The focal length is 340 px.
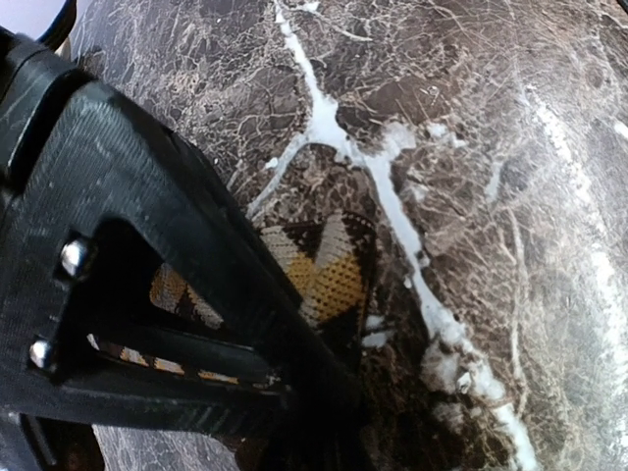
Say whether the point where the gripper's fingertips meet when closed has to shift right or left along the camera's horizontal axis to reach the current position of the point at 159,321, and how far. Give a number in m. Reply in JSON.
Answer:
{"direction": "left", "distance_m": 0.044}

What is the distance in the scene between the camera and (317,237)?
0.10 m

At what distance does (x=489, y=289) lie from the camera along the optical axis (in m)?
0.08

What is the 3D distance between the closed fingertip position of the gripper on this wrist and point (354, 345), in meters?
0.02

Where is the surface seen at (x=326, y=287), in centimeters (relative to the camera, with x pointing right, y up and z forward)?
(0.6, -1.5, 10.1)

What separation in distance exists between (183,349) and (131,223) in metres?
0.05

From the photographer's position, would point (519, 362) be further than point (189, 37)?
No

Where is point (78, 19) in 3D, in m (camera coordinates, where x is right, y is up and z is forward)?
(-0.352, 0.337, 0.363)

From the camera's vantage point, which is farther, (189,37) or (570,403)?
(189,37)

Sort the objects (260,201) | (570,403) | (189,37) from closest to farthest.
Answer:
(570,403), (260,201), (189,37)

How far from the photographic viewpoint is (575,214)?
6.6cm

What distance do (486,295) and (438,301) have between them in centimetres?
1.3

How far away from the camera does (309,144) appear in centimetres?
11.0

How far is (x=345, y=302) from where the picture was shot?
97mm

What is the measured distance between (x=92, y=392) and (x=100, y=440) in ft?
0.68

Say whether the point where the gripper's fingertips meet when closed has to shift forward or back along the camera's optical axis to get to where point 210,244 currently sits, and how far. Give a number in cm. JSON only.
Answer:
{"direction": "back", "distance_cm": 3.3}

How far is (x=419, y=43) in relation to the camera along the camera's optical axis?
9.2 centimetres

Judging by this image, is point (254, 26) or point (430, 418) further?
point (254, 26)

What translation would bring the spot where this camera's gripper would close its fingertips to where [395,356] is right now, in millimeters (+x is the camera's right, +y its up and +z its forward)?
(23, 18, -2)

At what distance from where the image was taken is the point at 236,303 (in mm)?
61

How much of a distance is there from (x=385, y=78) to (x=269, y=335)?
0.08m

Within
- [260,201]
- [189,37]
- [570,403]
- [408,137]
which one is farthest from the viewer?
[189,37]

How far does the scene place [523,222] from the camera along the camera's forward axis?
7.4 centimetres

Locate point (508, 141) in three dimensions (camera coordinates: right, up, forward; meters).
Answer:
(0.054, 0.025, 0.077)

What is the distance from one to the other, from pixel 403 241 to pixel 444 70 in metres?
0.05

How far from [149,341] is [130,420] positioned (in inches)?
1.23

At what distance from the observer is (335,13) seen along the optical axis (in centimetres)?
11.0
